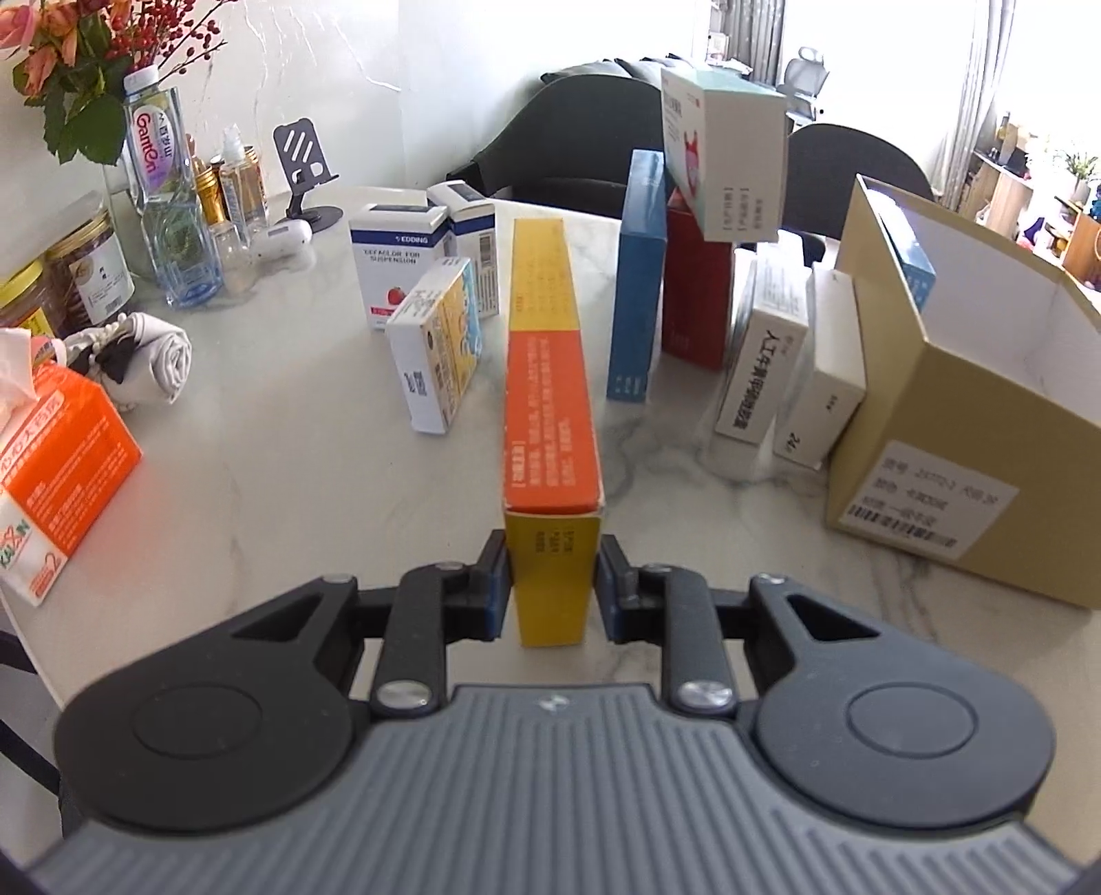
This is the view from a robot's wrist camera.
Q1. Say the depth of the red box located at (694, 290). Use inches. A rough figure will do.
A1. 11 inches

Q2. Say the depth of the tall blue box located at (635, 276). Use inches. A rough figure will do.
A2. 10 inches

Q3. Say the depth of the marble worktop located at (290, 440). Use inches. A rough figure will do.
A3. 11 inches

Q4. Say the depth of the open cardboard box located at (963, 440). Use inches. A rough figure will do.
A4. 7 inches

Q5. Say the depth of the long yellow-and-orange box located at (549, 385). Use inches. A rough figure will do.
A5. 6 inches

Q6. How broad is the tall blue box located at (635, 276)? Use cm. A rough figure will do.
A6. 2 centimetres

